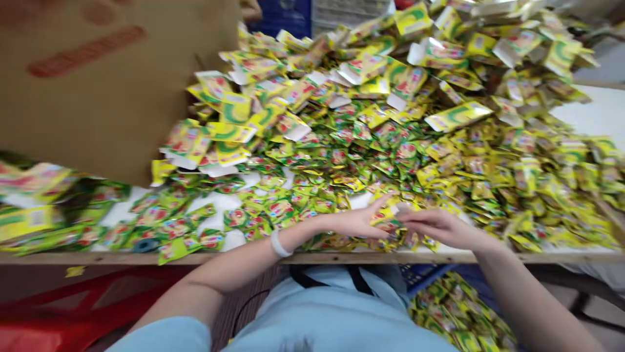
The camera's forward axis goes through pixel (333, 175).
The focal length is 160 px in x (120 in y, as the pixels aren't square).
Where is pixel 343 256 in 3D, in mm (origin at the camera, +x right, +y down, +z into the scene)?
(19, 209, 301)

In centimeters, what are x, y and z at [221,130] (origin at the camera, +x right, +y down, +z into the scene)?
(-24.1, -12.3, 33.3)

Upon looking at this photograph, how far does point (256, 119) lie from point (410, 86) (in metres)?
0.365

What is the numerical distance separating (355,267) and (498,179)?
1.442ft

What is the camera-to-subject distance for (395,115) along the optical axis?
36.6 cm

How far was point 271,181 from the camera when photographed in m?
0.380

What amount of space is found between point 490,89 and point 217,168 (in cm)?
66.6

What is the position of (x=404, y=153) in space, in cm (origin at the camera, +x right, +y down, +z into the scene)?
(17.2, -6.7, 37.7)

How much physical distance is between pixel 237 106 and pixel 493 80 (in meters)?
0.582

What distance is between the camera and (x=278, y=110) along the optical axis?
33.9 cm

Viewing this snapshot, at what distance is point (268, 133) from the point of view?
1.260ft

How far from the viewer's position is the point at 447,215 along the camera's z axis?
224 millimetres

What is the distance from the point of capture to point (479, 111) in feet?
1.118

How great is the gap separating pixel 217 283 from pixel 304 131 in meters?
0.368

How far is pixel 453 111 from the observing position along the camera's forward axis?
0.358m

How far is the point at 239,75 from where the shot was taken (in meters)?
0.352

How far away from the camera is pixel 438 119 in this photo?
36.0 centimetres

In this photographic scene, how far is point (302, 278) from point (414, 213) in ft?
0.946
